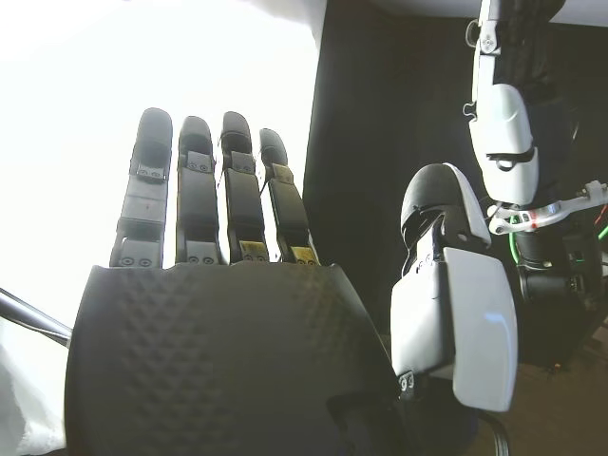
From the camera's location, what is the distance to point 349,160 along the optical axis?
0.659 metres

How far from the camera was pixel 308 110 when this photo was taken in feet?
1.920

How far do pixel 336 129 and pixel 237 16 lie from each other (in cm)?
27.8

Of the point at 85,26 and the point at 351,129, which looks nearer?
the point at 85,26

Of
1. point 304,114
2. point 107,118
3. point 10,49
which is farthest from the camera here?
point 304,114

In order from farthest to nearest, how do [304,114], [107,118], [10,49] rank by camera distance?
[304,114]
[107,118]
[10,49]

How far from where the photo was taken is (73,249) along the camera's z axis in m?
0.361

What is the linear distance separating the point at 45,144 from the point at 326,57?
18.73 inches

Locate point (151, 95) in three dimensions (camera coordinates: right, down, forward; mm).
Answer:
(-198, -192, 379)

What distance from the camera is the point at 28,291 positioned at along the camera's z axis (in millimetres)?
337

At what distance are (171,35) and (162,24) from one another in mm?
15

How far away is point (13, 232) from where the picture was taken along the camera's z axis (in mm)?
316

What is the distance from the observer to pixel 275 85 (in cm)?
51.3

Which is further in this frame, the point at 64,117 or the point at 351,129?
the point at 351,129

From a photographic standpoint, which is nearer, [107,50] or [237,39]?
[107,50]

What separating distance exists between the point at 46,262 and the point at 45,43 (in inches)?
9.40

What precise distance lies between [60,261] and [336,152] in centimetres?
51.6

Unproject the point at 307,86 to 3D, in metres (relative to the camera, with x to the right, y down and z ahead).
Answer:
(0.003, -0.296, 0.561)

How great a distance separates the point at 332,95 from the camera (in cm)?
60.3

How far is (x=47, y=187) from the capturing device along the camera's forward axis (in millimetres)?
329

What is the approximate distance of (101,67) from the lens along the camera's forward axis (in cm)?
33.2

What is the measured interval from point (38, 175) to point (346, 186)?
0.532 metres

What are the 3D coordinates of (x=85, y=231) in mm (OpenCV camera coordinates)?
(-273, -17, 365)
